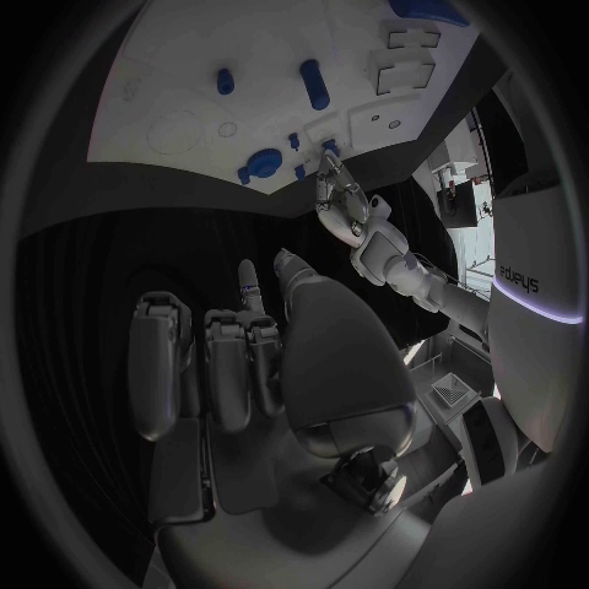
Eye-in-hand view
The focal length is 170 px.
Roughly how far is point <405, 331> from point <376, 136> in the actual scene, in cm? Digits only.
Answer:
128.4
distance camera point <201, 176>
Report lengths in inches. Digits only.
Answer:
8.8
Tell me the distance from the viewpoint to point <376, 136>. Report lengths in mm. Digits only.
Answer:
229
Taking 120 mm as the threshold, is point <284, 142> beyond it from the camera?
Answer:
Yes.
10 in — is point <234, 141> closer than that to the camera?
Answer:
Yes.
